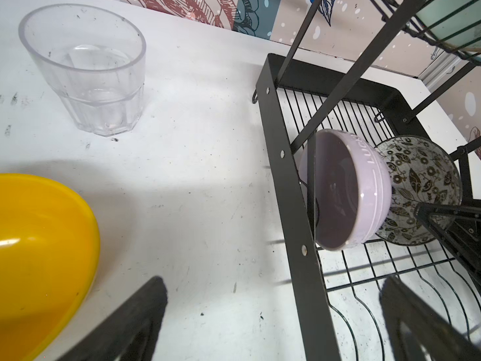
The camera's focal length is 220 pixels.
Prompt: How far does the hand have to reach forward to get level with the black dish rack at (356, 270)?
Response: approximately 12.0 centimeters

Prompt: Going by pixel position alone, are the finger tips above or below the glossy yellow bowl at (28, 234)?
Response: below

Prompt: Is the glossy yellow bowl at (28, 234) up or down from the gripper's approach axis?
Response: down

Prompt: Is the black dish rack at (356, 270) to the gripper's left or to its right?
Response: right

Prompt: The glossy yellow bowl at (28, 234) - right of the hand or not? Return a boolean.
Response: false

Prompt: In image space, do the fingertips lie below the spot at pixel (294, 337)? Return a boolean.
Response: false

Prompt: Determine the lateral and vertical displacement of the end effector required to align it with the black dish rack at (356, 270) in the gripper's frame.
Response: 10.4 centimeters right, then 14.6 centimeters down

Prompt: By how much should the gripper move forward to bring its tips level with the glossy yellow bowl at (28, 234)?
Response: approximately 6.7 centimeters

